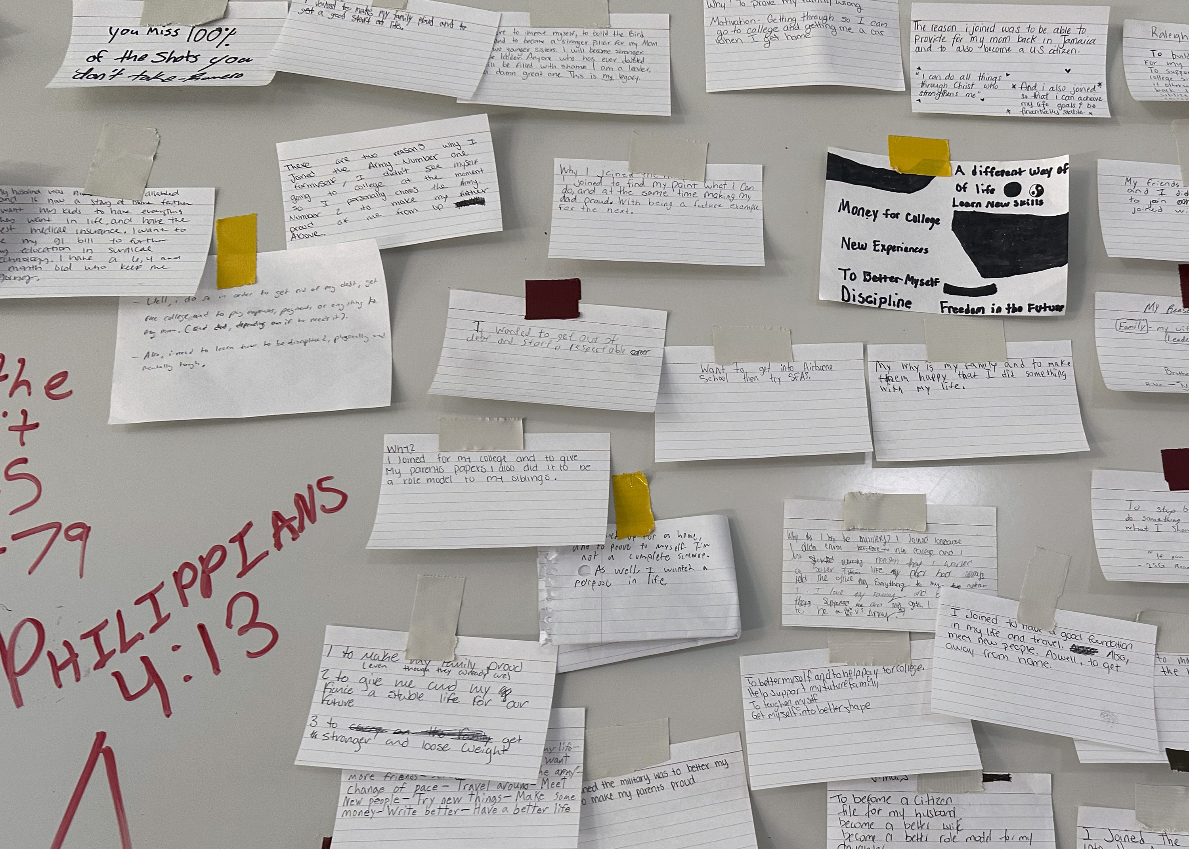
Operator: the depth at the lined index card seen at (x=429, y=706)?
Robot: Roughly 54.8 centimetres from the viewpoint.
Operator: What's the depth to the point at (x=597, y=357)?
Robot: 56.4 centimetres or so.
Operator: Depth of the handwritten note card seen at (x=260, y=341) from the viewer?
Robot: The handwritten note card seen at (x=260, y=341) sits about 55.7 centimetres away.
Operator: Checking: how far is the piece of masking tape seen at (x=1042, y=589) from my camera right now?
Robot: I'd estimate 57.2 centimetres.
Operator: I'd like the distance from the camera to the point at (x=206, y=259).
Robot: Roughly 56.2 centimetres.
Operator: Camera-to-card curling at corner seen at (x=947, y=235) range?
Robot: 58.5 centimetres from the camera.
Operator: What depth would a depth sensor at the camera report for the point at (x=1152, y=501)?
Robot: 57.8 centimetres.
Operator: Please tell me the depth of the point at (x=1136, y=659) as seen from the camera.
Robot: The point at (x=1136, y=659) sits about 56.9 centimetres away.
